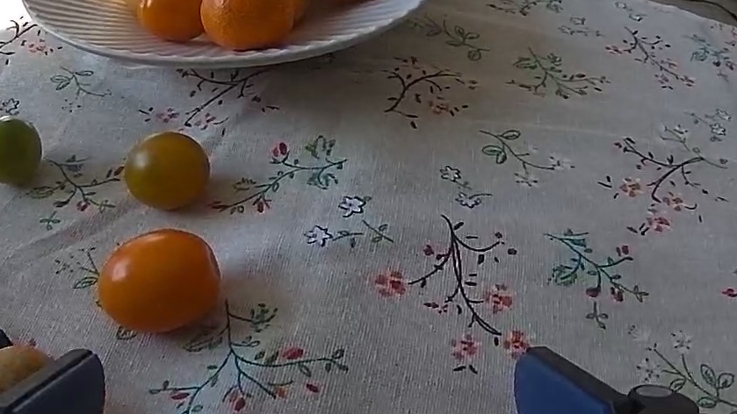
Please say whether the orange at (161,281) is narrow enough for gripper fingers that open to 2.6 cm. Return a boolean.

false

Which horizontal direction should the orange at (161,281) be moved so that it is in the centre of the image, not off to one side?

right

